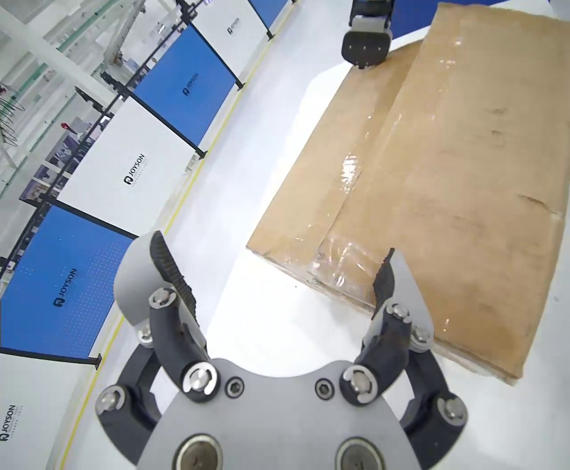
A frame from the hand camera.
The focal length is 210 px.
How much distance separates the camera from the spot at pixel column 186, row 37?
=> 2.81 m
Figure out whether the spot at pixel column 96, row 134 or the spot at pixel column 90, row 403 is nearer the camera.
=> the spot at pixel column 90, row 403
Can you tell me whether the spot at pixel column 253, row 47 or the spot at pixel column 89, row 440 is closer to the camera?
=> the spot at pixel column 89, row 440
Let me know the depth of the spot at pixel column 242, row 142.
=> 2.48 m
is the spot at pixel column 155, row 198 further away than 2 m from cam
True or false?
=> true
